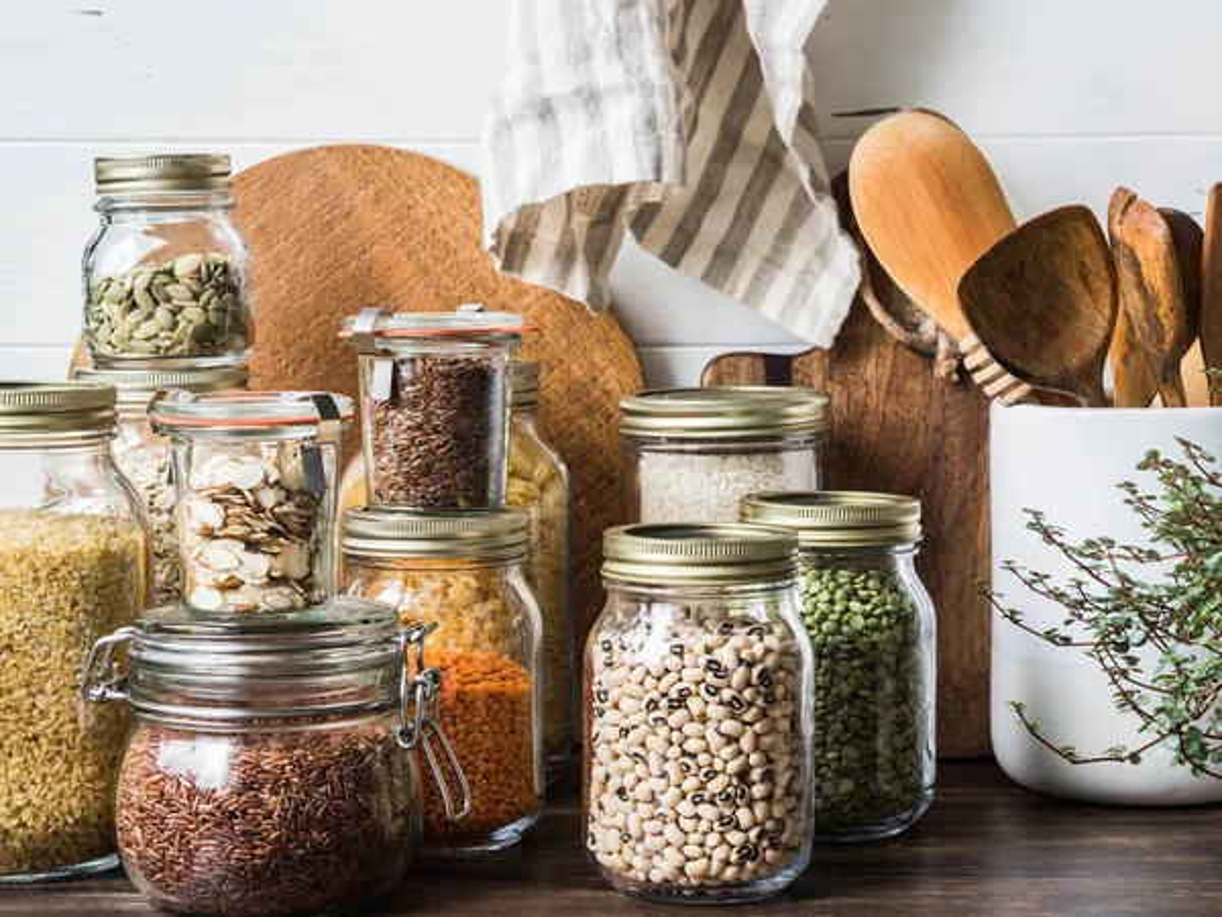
Work out whether the clear glass jar @ 544,557 or the jar of black-eyed pea @ 697,716 is the more distant one. -> clear glass jar
width check, the jar of black-eyed pea @ 697,716 vs 5 cm: is it wider
True or false? -> true
Any idea how wide the carved wooden utensil @ 931,219 is (centimetres)? -> 6.0
What would a ruler say the clear glass jar @ 544,557 is, lengthwise (centimetres)? -> 17.1
What is the longest measurement of the jar of black-eyed pea @ 697,716 (centimetres)? -> 13.0
